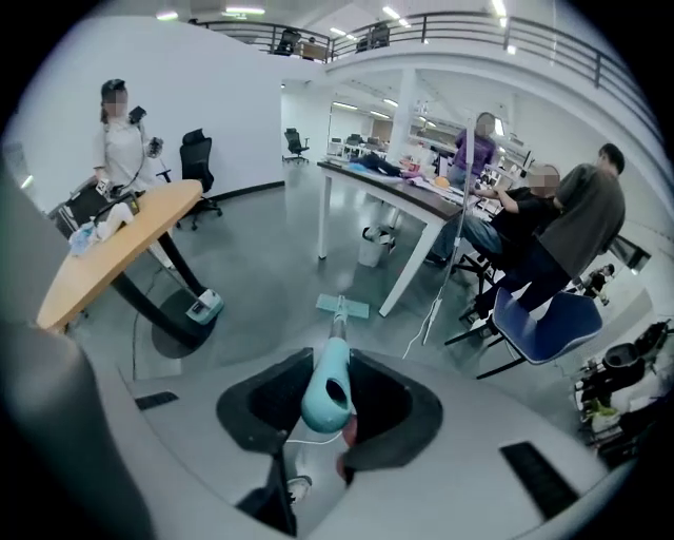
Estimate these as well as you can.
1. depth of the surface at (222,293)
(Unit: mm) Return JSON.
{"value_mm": 989}
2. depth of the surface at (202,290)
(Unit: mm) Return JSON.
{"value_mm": 941}
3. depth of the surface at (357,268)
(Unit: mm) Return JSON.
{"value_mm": 1327}
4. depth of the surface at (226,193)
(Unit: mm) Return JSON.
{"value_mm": 2003}
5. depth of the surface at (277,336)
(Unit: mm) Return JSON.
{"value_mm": 850}
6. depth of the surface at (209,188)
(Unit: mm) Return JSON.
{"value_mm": 1523}
